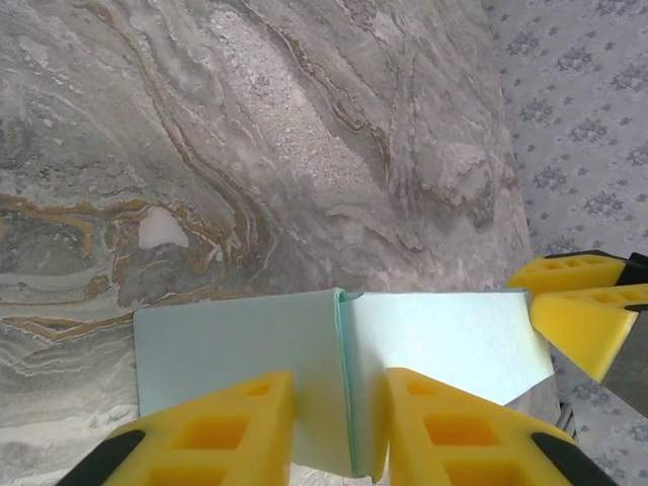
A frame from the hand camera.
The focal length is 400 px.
[request] How far does the camera sit from the spot at pixel column 444, row 274, in cm? A rough figure will do.
[reply] about 36 cm
[request] Between the spot at pixel column 444, row 274 and the spot at pixel column 597, row 16, how far is it, in cm? A rough figure will do.
[reply] about 53 cm
[request] I want to know how far the spot at pixel column 597, row 16 is from the camera. Measure in cm. A rough figure will do.
[reply] about 60 cm
[request] Depth reading at the spot at pixel column 232, row 175, in cm? A rough figure will do.
[reply] about 20 cm
